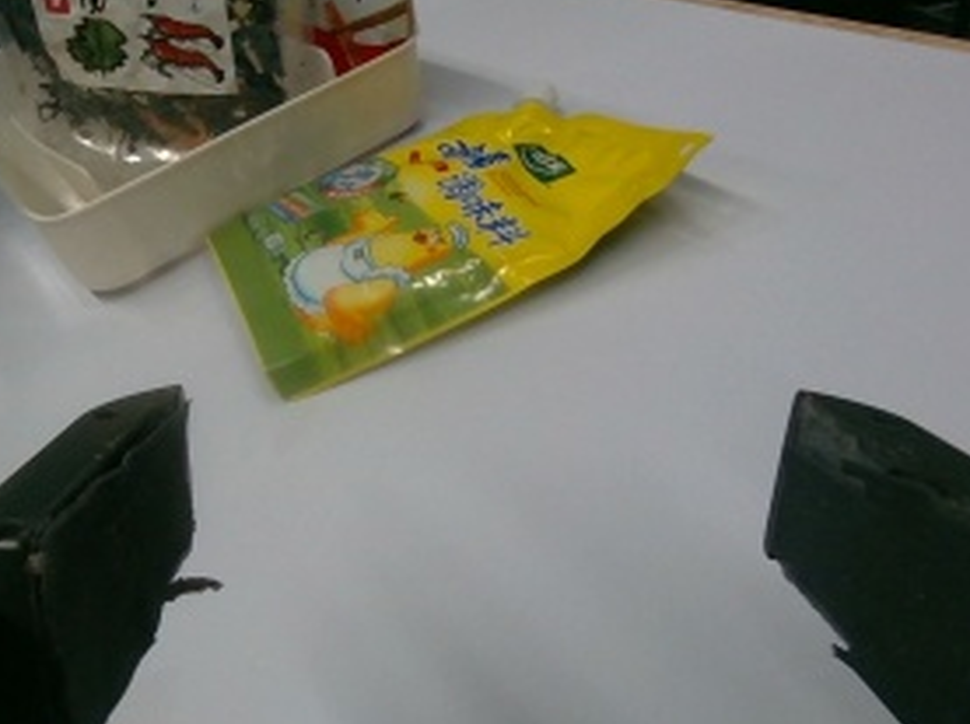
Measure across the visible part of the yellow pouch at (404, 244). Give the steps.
Physical span ≈ 19.6 cm
Edge pixels: (246, 318), (653, 130)
Apparent span = √((653 - 246)² + (318 - 130)²) = 448 px
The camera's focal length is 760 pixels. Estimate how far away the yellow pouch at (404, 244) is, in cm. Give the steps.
Distance = focal length · physical span / apparent span = 760 · 19.6 / 448 = 33.3 cm
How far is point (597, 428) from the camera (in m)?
0.252
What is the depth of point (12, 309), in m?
0.389
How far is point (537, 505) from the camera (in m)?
0.236
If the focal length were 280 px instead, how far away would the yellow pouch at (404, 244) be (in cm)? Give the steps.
Distance = focal length · physical span / apparent span = 280 · 19.6 / 448 = 12.2 cm
